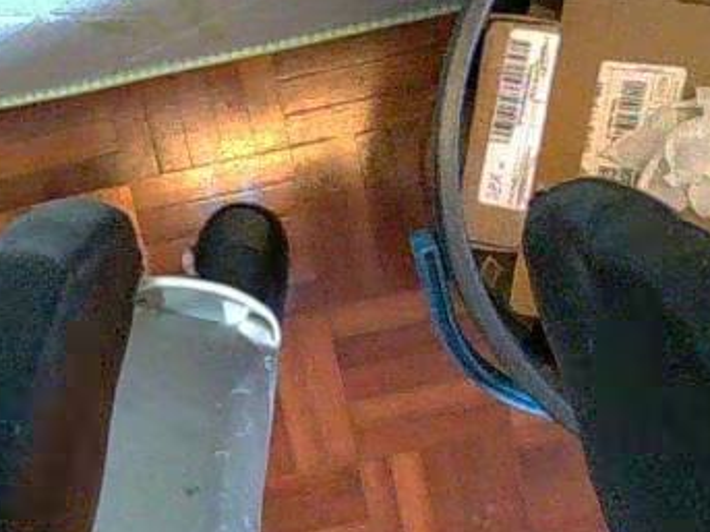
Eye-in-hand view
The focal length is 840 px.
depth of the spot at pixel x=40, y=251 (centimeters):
7.6
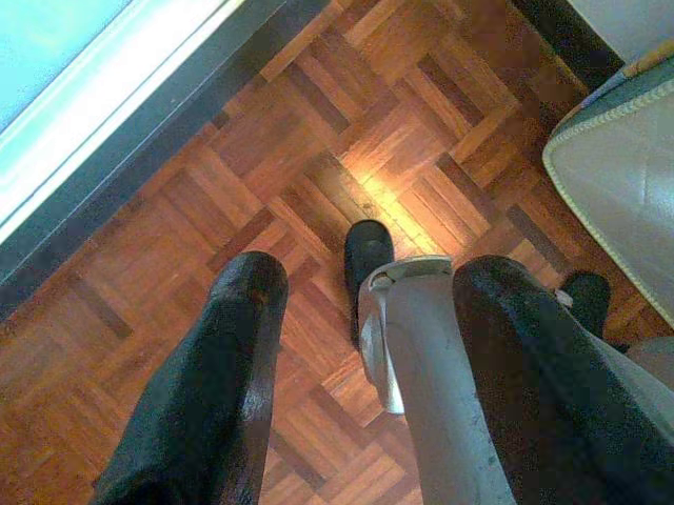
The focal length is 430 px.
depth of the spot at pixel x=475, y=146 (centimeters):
62.2
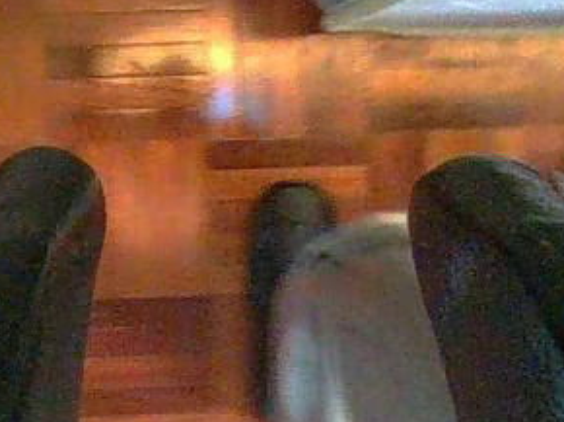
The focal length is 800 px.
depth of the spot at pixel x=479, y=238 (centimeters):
8.6
